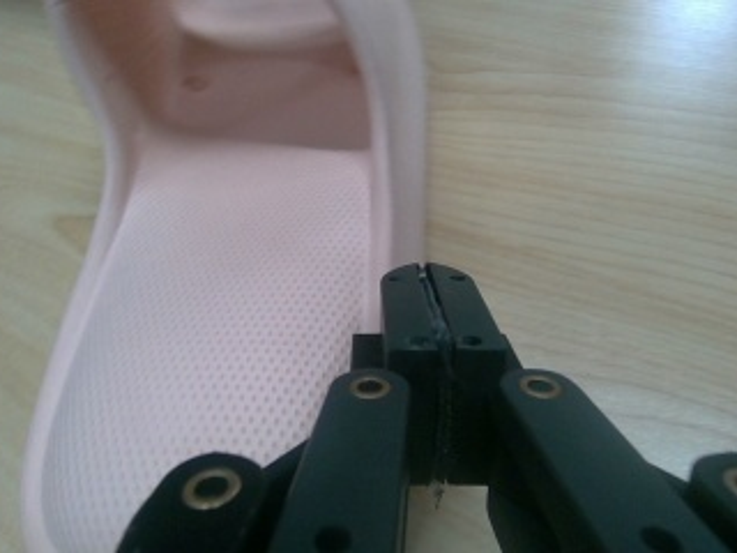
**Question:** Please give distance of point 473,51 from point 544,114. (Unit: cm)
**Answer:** 4.9

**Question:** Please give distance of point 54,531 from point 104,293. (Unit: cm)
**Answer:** 7.7

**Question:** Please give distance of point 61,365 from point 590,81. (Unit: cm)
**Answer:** 20.5

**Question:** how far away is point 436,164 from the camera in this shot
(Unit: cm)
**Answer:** 17.5

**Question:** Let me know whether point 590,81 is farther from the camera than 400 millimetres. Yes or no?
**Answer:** no

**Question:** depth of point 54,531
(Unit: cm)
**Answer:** 10.0

